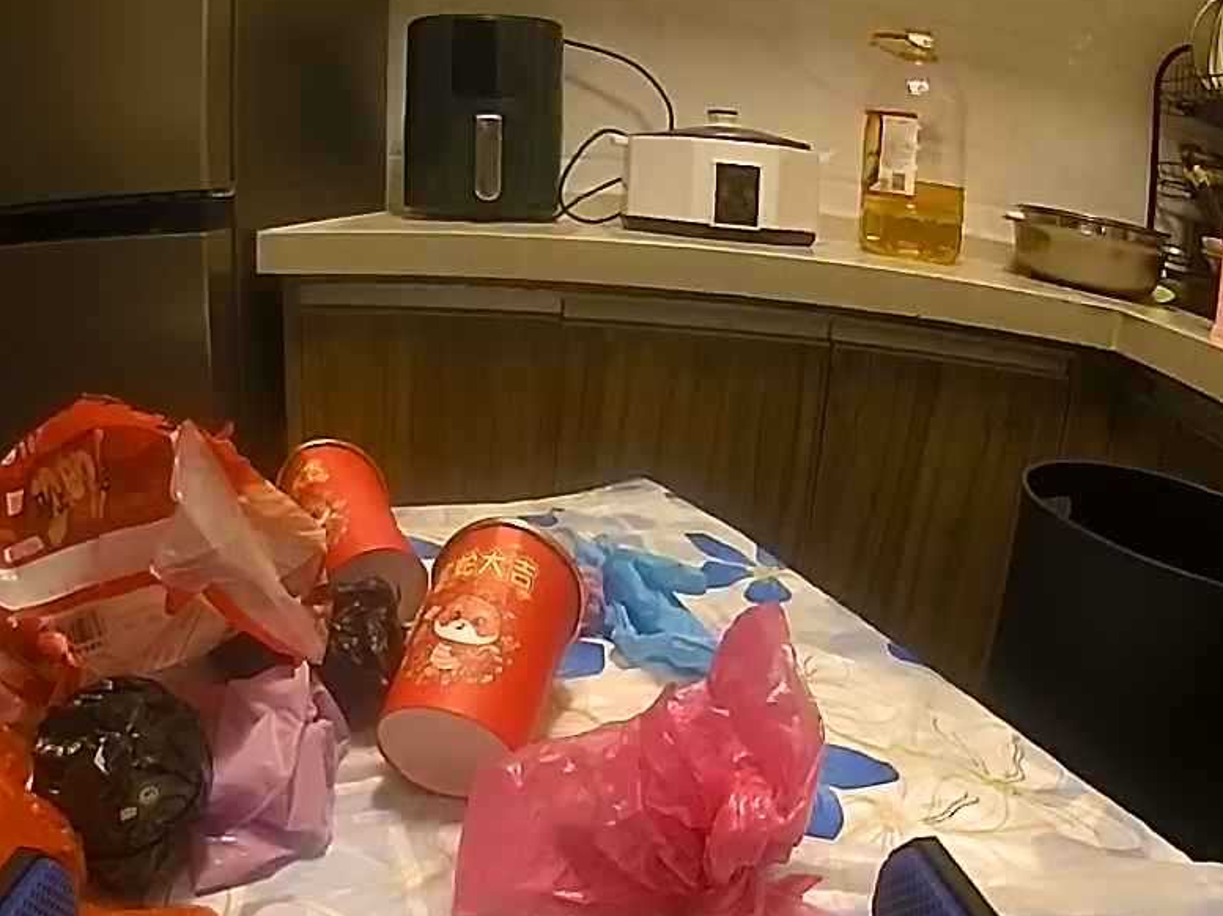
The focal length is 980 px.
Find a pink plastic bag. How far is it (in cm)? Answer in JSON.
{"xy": [660, 790], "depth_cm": 26.9}
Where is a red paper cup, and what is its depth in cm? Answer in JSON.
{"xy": [487, 657], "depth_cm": 32.9}
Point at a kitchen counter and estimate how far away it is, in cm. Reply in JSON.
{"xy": [959, 285], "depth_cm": 90.1}
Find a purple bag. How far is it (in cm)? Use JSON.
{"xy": [266, 767], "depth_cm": 30.2}
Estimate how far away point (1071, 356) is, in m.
0.919
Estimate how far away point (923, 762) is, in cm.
37.3
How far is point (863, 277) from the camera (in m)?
0.921
